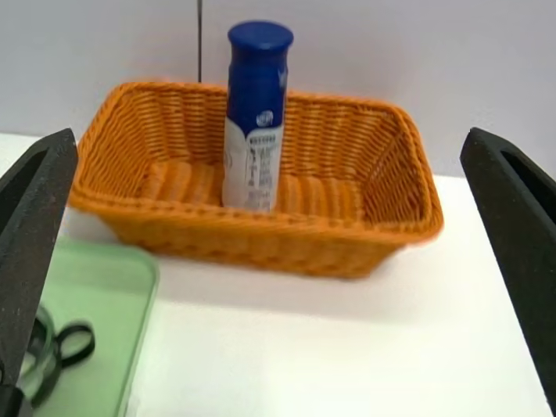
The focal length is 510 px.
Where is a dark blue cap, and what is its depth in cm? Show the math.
Position in the image: (256, 35)
Opposite edges: (228, 32), (292, 40)
Span in the image = sqrt((292 - 228)**2 + (40 - 32)**2) = 64 px
True span ~ 4.7 cm
Depth = focal length * true span / span in the image = 510 * 4.7 / 64 = 37.5 cm
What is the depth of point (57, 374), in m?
0.351
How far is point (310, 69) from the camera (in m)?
0.505
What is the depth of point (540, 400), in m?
0.361
